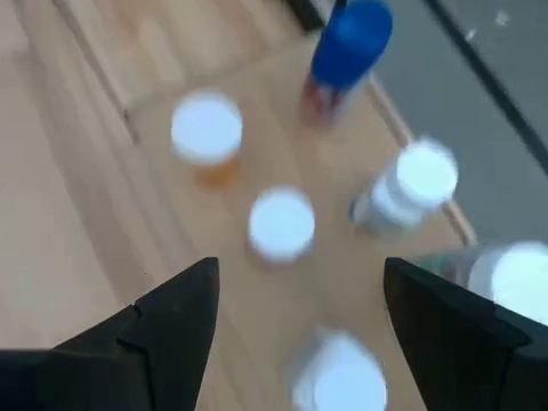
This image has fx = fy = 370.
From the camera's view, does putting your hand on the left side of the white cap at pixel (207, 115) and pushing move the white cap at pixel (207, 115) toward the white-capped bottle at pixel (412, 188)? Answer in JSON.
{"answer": "yes"}
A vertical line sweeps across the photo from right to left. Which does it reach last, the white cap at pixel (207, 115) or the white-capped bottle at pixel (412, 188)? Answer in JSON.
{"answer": "the white cap"}
